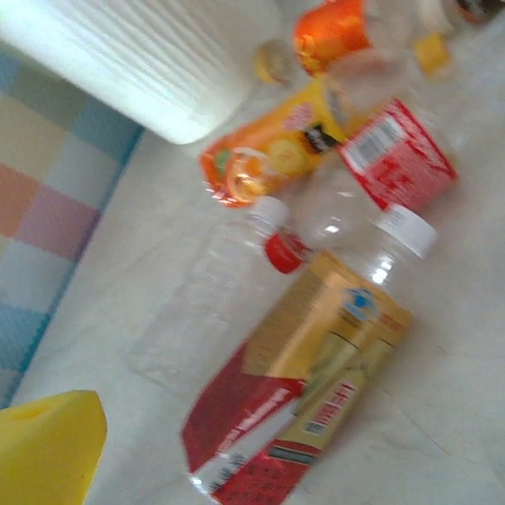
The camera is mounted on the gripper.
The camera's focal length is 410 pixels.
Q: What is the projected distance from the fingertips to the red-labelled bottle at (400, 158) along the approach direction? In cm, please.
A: 15.9 cm
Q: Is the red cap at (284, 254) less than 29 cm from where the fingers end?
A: Yes
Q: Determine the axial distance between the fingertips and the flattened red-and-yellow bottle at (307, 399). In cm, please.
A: 8.5 cm
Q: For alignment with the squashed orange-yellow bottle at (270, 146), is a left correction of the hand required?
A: Yes
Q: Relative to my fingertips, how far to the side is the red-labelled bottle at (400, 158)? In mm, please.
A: Right: 51 mm
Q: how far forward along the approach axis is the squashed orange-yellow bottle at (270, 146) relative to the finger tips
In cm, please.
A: 24.6 cm
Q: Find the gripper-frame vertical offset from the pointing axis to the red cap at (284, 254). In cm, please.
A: Down: 4.8 cm
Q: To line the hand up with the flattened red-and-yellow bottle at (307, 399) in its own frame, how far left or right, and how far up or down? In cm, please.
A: Right: 0.1 cm, down: 8.3 cm
